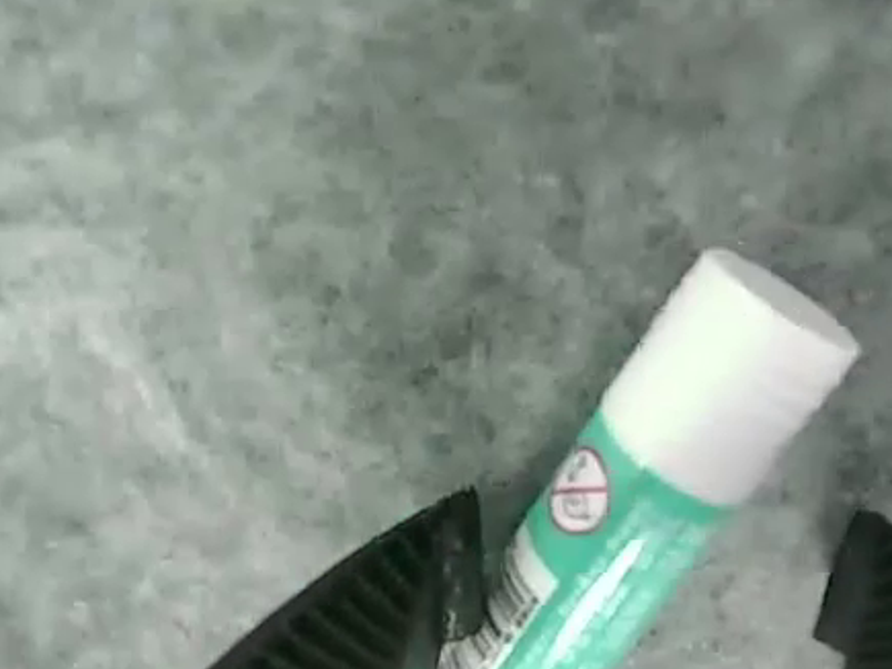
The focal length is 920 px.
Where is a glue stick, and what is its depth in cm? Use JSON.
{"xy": [739, 356], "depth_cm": 10.2}
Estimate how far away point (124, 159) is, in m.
0.113
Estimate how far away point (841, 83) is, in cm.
10.2
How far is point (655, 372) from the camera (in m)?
0.108
